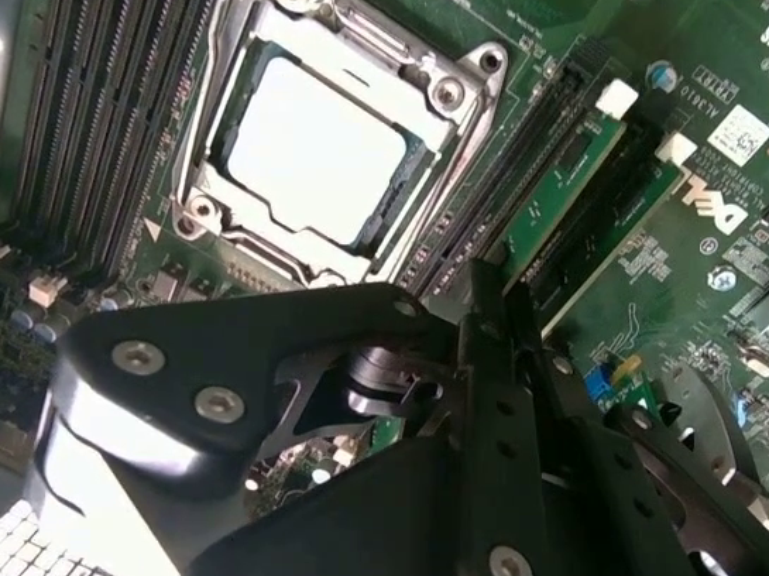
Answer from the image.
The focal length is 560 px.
### Reading the picture like a line of English text, which of the CPU or the ram would you reach first?
the CPU

### In Hebrew reading order, which of the CPU or the ram would be read last?
the CPU

